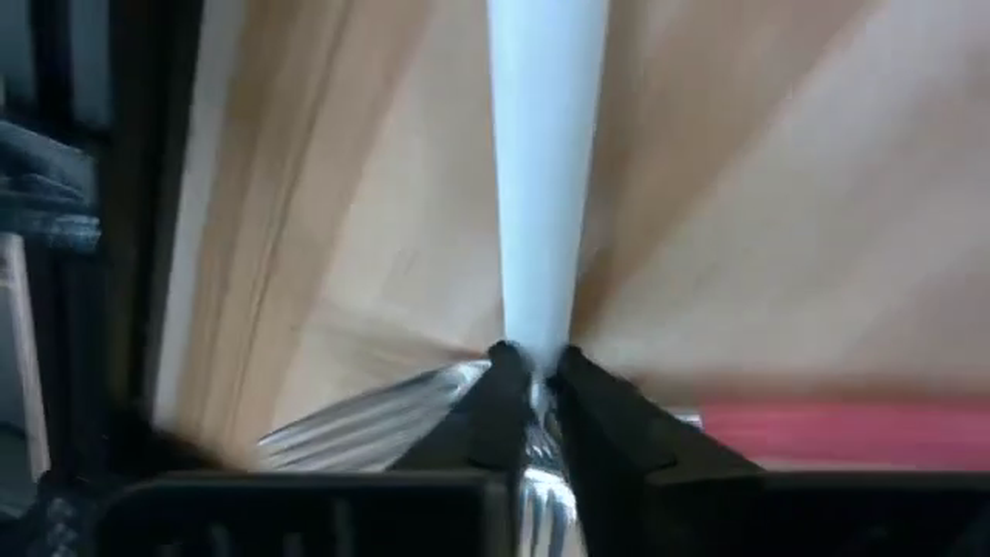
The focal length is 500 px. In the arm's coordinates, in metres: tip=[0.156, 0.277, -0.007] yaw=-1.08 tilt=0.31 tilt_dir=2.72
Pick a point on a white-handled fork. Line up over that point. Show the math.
White-handled fork: pixel (545, 170)
Spot straight below the gripper: (544, 369)
Gap right in the image ~ 0.000 m
Gap up in the image ~ 0.047 m
Image right, in the arm's axes = (cos(yaw), sin(yaw)) = (cos(-1.08), sin(-1.08)) = (0.471, -0.882)
Image up, in the arm's axes = (-sin(yaw), cos(yaw)) = (0.882, 0.471)
Move = gap right * image right + gap up * image up = 0.000 * (0.471, -0.882) + 0.047 * (0.882, 0.471) = (0.041, 0.022) m
New position = tip + move = (0.156, 0.277) + (0.041, 0.022) = (0.197, 0.299) m
Length of the move = sqrt(0.041**2 + 0.022**2) = 0.047 m
Lined up before moving (within 0.02 m)? 0.047 >= 0.02, so no
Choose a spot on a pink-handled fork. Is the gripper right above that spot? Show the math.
Pink-handled fork: pixel (837, 433)
Spot straight below the gripper: (544, 369)
Gap right in the image ~ 0.060 m
Gap up in the image ~ -0.006 m
Image right, in the arm's axes = (cos(yaw), sin(yaw)) = (cos(-1.08), sin(-1.08)) = (0.471, -0.882)
Image up, in the arm's axes = (-sin(yaw), cos(yaw)) = (0.882, 0.471)
Move = gap right * image right + gap up * image up = 0.060 * (0.471, -0.882) + (-0.006) * (0.882, 0.471) = (0.023, -0.056) m
New position = tip + move = (0.156, 0.277) + (0.023, -0.056) = (0.179, 0.221) m
Length of the move = sqrt(0.023**2 + (-0.056)**2) = 0.061 m
Lined up (within 0.02 m)? 0.061 >= 0.02, so no
